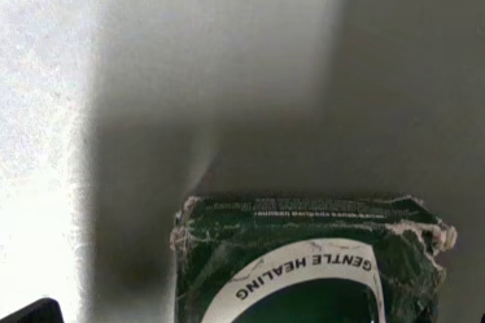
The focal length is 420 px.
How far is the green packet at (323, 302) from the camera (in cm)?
9.2
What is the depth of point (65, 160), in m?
0.102
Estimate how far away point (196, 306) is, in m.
0.087
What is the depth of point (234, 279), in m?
0.086
